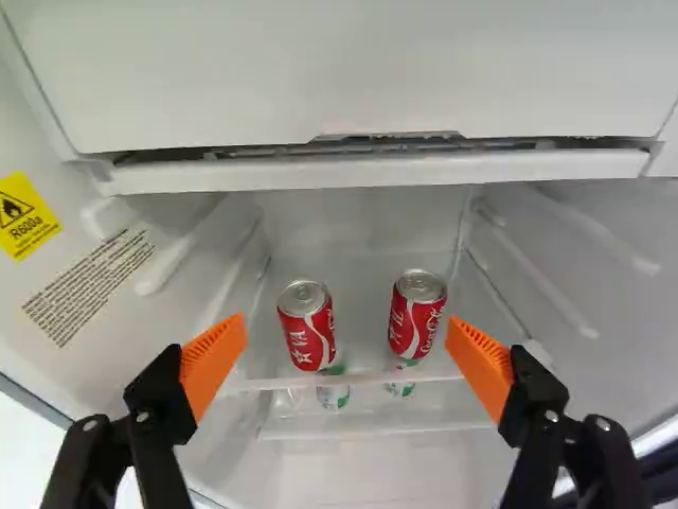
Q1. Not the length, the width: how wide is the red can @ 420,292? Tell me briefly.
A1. Just about 0.051 meters.

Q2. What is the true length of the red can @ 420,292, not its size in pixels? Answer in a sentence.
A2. My estimate is 0.111 meters.

